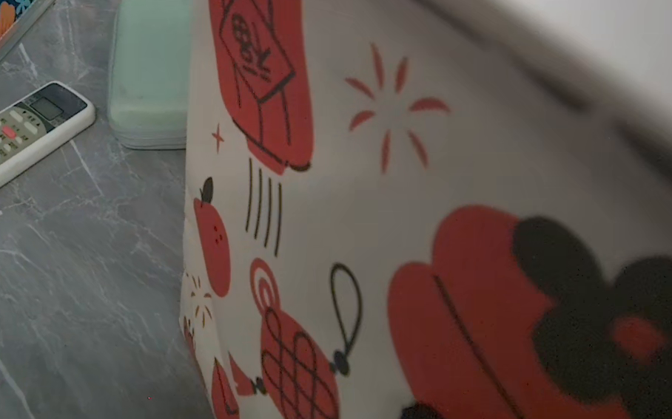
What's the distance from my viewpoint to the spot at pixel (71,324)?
25.3 cm.

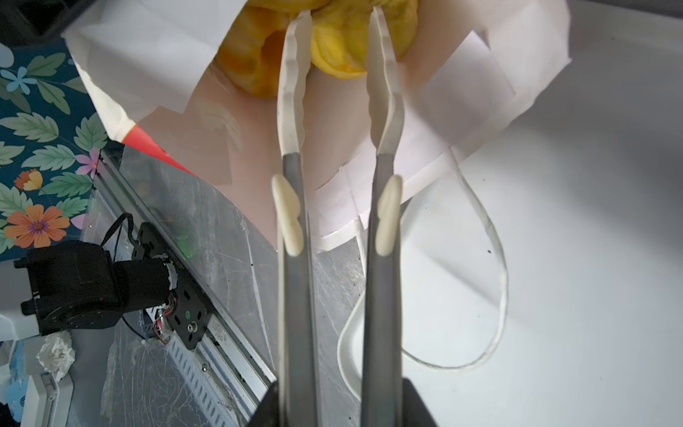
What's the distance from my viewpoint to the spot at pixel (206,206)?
40.8 cm.

